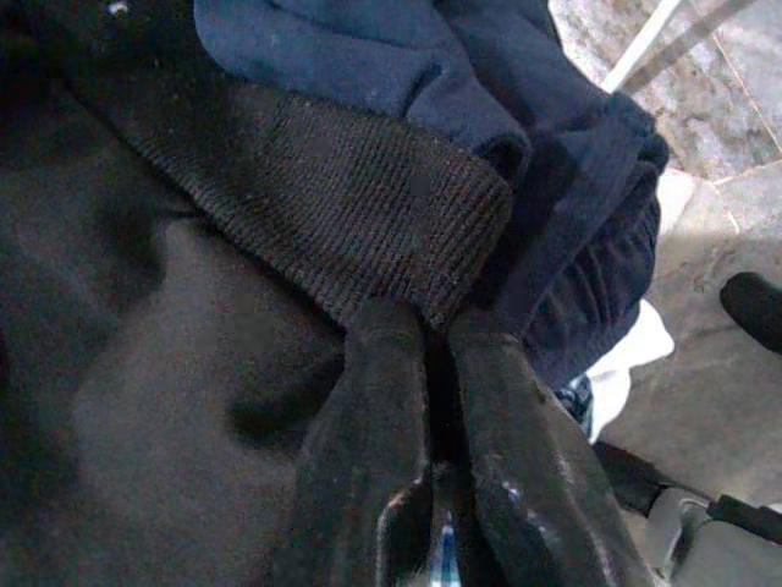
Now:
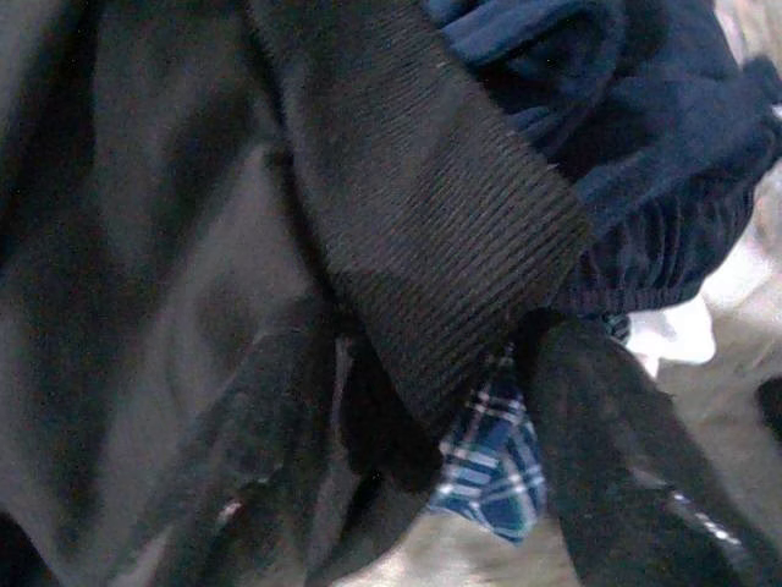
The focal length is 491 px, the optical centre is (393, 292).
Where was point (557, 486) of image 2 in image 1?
on the gripper
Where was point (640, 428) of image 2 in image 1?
on the gripper
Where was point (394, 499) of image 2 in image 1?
on the gripper
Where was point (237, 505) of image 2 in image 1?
on the gripper
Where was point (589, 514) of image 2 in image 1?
on the gripper
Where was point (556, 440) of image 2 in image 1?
on the gripper
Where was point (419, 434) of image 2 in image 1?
on the gripper
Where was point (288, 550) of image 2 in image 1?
on the gripper
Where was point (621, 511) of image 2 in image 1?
on the gripper
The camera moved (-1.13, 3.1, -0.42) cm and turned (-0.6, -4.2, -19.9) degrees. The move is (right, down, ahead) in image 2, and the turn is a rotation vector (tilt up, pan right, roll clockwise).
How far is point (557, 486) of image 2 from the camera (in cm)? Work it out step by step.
Same point in image 1: it moves with the camera, so can't triangulate
Depth by eye ≈ 7.3 cm
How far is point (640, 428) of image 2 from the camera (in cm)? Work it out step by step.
Same point in image 1: it moves with the camera, so can't triangulate
Depth by eye ≈ 6.3 cm
